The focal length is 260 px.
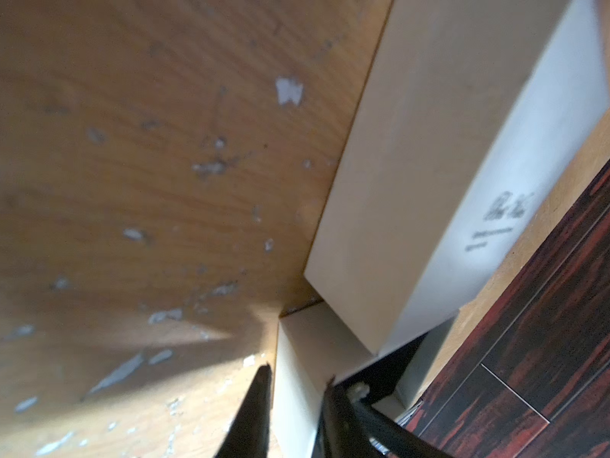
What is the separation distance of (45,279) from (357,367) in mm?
86

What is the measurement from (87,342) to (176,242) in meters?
0.031

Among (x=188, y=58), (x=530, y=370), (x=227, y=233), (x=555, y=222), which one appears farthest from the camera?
(x=530, y=370)

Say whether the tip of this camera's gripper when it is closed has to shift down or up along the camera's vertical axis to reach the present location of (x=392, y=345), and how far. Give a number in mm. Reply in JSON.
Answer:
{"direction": "up", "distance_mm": 20}

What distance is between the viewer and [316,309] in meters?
0.107

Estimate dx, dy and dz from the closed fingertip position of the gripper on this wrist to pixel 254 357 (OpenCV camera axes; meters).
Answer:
(-0.014, -0.001, 0.010)

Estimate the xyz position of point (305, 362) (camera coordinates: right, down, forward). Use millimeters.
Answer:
(0, 43, 88)

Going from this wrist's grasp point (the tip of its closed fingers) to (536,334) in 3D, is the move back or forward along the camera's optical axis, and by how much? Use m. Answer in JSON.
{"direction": "forward", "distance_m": 0.375}

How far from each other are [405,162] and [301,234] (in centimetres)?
3.7

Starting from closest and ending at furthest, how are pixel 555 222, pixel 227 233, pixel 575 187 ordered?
1. pixel 227 233
2. pixel 575 187
3. pixel 555 222

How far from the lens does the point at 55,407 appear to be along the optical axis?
0.060m

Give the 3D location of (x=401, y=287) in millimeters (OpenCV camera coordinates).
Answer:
(24, 14, 67)

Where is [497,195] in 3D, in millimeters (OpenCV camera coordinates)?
(48, -8, 68)

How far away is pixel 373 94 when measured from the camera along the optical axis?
70 millimetres

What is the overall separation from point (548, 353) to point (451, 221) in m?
0.581

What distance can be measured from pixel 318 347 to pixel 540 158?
85mm

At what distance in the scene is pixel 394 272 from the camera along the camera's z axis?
68mm

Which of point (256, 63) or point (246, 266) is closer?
point (256, 63)

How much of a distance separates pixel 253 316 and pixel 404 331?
0.049m

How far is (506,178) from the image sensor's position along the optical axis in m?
0.066

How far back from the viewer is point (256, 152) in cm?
6.1

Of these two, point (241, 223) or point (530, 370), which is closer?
point (241, 223)

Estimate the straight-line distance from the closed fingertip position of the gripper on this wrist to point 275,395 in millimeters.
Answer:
30

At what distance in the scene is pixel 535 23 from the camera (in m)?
0.047

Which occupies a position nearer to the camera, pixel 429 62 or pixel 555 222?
pixel 429 62

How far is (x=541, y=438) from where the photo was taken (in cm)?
45.3

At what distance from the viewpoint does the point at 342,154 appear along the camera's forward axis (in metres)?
0.079
